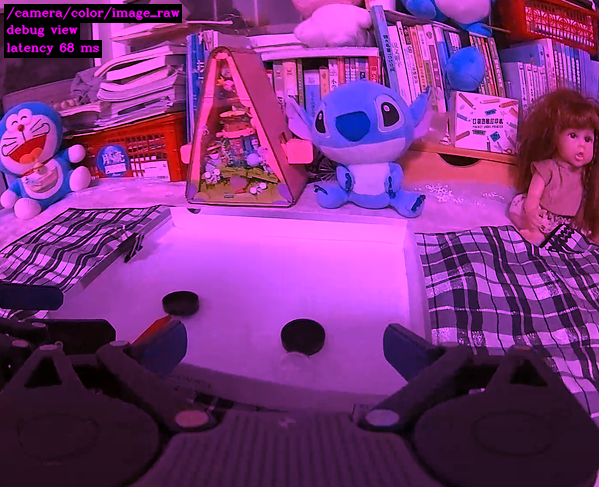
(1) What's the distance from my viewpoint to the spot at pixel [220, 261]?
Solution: 33.7 cm
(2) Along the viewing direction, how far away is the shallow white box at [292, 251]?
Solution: 34.9 cm
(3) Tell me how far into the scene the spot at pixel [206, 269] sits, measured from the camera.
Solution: 32.5 cm
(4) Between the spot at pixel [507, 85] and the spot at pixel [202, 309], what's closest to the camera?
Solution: the spot at pixel [202, 309]
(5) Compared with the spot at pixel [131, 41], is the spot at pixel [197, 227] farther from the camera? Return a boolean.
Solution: false
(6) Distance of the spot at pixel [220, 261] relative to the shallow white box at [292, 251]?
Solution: 7.7 cm
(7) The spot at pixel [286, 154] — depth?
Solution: 48.4 cm
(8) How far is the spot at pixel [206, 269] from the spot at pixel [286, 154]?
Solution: 24.0 cm
